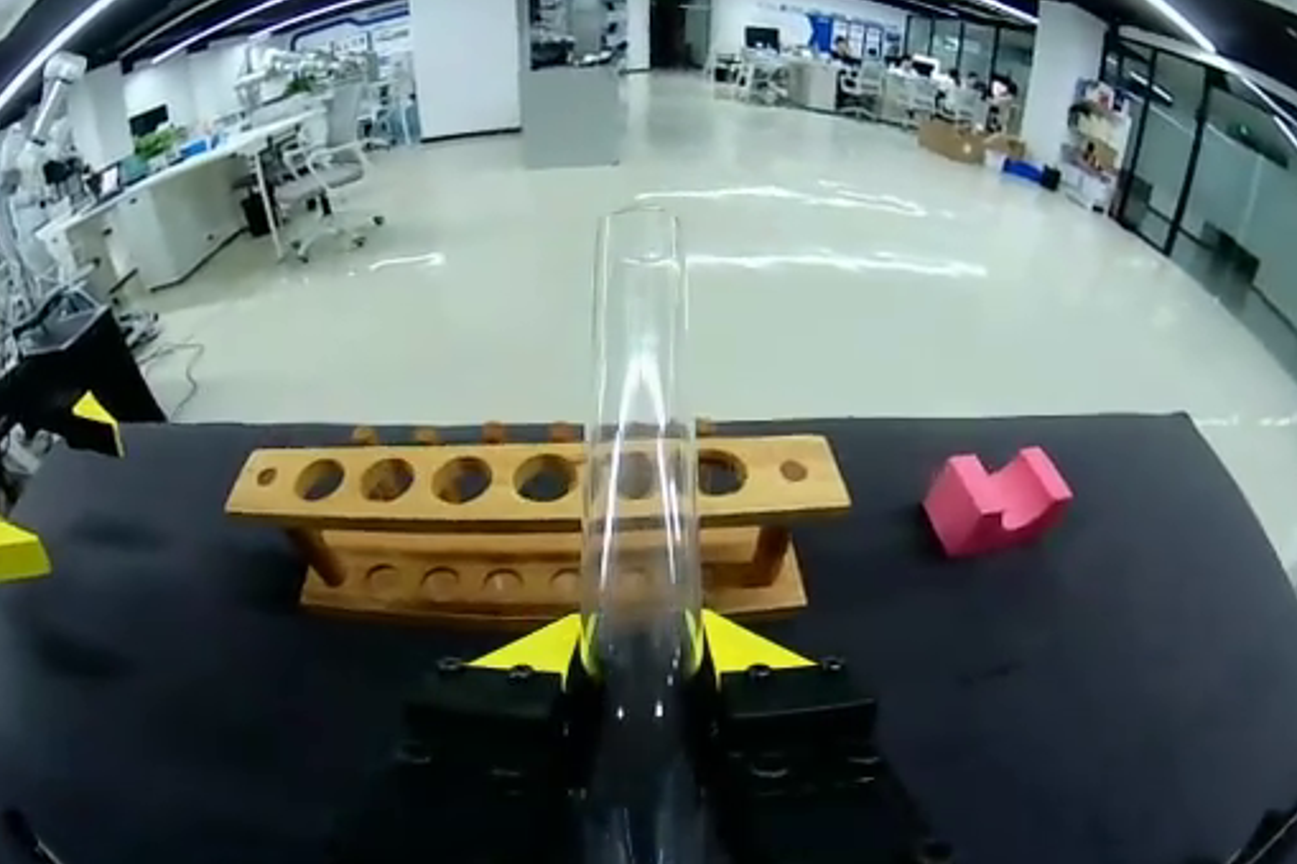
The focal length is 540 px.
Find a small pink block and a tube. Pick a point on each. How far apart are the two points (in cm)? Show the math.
Small pink block: at (982, 511), depth ≈ 23.2 cm
Tube: at (643, 561), depth ≈ 9.5 cm
Offset across the image ≈ 16.6 cm
Depth offset = 23.2 - 9.5 = 13.7 cm
Straight-line distance = sqrt(offset across the image^2 + depth offset^2) = sqrt(16.6^2 + 13.7^2) = 21.5 cm
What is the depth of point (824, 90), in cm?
521.5
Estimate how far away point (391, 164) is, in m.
3.754
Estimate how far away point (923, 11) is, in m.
4.835
